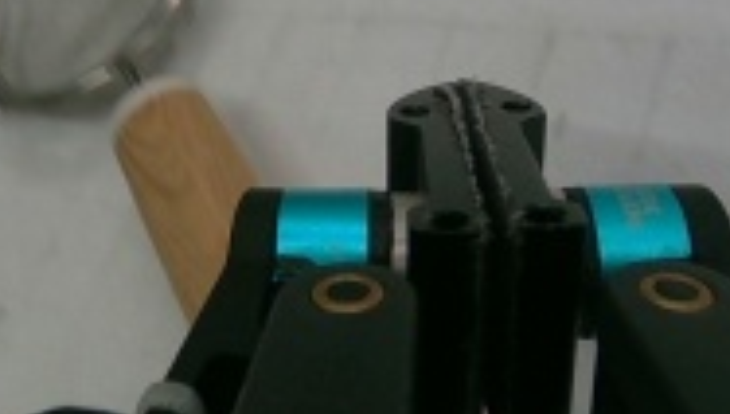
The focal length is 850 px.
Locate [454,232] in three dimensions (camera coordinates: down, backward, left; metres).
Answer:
(0.002, -0.072, -0.008)

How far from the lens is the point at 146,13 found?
193 mm

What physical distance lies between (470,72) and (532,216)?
77mm

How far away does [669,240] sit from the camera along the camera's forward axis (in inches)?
3.01

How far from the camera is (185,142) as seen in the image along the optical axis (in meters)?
0.151

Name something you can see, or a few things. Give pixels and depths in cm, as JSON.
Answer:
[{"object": "handle", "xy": [181, 173], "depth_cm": 14.6}]

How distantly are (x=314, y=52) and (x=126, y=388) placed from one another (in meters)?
0.072

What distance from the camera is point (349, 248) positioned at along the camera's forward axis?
7.9cm

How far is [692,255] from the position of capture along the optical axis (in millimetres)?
76

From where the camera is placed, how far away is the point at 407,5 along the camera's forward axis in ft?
0.517

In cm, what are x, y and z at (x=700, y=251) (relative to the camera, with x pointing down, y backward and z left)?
(0.4, -7.6, -3.0)

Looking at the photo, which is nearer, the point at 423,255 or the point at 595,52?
the point at 423,255

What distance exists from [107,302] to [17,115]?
0.066 m

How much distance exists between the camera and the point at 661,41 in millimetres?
129

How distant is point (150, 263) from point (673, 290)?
119mm

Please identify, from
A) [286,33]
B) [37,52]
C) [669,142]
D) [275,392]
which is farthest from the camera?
[37,52]

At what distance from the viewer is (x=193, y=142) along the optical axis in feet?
0.498

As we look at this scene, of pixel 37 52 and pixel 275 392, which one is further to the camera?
pixel 37 52
